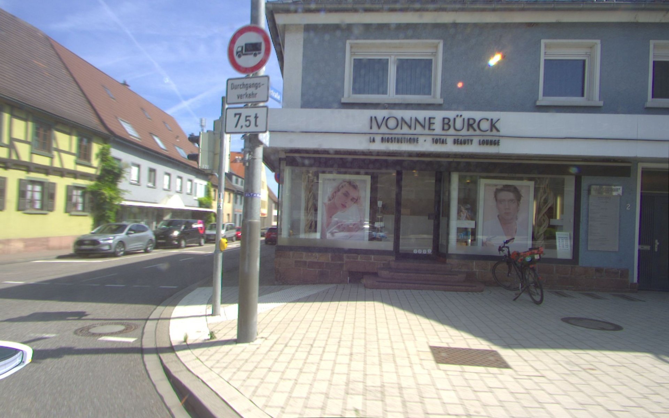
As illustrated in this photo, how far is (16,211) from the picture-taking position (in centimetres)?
1513

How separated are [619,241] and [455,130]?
176 inches

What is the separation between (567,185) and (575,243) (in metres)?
2.52

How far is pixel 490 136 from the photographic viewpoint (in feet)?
22.8

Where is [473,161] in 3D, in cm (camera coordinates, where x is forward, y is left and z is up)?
(779, -316, 118)

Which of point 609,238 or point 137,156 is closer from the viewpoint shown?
point 609,238

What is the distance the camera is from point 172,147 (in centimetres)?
2832

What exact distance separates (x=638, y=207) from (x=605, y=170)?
1148 mm

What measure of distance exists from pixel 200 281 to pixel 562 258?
29.8 ft

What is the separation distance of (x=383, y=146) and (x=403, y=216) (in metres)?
3.79

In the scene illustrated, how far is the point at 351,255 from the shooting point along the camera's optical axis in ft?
27.3

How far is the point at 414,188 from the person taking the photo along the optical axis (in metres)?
11.8

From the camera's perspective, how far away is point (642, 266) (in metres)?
7.60

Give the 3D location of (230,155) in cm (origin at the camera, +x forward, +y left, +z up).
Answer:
(639, 196, 107)

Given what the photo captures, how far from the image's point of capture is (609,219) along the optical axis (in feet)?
25.2

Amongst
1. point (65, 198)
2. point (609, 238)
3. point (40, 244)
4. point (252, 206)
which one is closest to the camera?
point (609, 238)

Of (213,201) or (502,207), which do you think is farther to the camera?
(213,201)

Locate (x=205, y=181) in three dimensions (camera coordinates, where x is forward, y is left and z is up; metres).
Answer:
(35.16, 13.27, 3.37)

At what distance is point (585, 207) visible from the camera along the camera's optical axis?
773cm

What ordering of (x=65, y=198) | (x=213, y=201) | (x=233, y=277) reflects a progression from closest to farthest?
(x=233, y=277) → (x=65, y=198) → (x=213, y=201)

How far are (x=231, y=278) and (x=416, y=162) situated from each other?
19.0 feet

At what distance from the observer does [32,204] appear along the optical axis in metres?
15.9

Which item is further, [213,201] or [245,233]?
[213,201]
